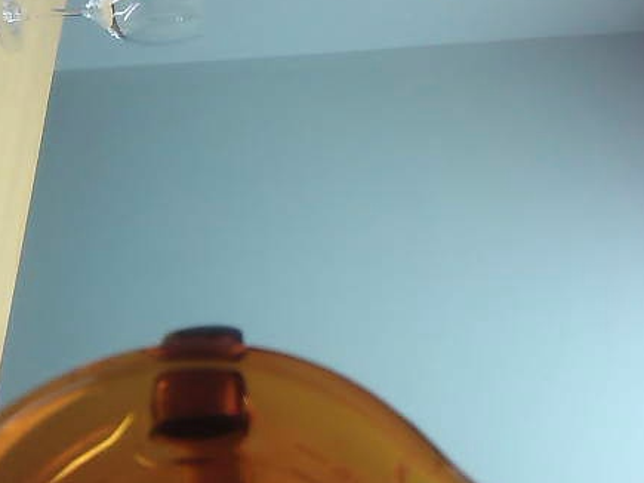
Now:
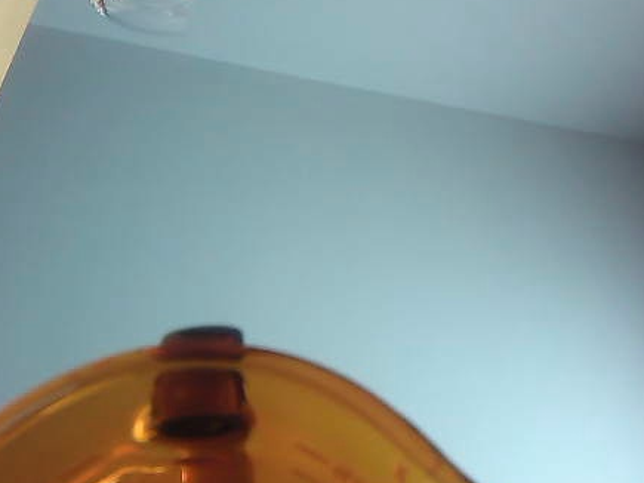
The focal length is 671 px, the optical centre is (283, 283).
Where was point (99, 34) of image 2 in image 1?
[129, 62]
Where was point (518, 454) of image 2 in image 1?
[640, 381]
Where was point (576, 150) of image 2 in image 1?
[635, 53]
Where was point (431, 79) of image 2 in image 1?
[464, 19]
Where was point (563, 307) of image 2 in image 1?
out of view
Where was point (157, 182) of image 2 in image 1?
[214, 191]
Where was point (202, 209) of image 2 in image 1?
[262, 206]
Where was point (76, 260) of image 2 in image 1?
[154, 282]
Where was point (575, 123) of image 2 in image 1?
[627, 25]
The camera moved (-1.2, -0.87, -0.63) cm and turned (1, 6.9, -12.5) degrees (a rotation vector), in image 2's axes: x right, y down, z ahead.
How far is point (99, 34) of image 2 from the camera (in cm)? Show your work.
Match in image 1: (129, 62)
Lens distortion: small
Without the rotation = (129, 62) rotated by (-1, -6.9, 12.5) degrees = (95, 31)
Disparity in x = 95 - 99 = -4 px, too small to triangulate
Estimated depth ~ 224.2 cm
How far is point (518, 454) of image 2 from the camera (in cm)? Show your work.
Match in image 1: (640, 381)
Lens distortion: small
Without the rotation = (640, 381) rotated by (-1, -6.9, 12.5) degrees = (515, 450)
Disparity in y = 450 - 454 = -4 px, too small to triangulate
Estimated depth ~ 171.3 cm
